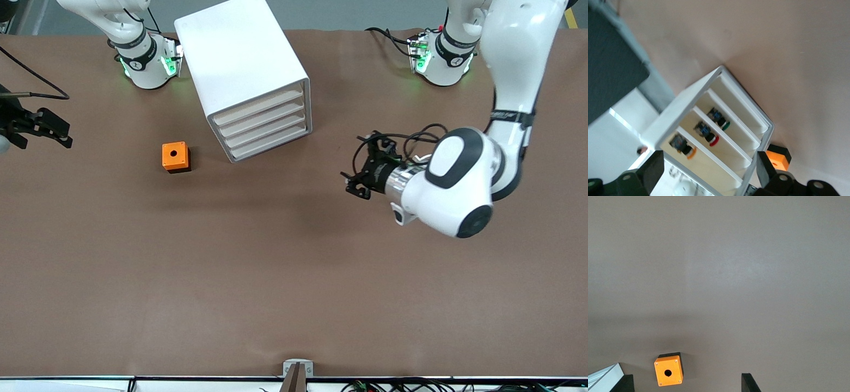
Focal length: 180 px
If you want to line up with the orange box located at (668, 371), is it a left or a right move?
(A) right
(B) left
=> (B) left
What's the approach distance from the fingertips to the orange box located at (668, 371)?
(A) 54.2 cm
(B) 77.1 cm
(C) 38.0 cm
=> (C) 38.0 cm
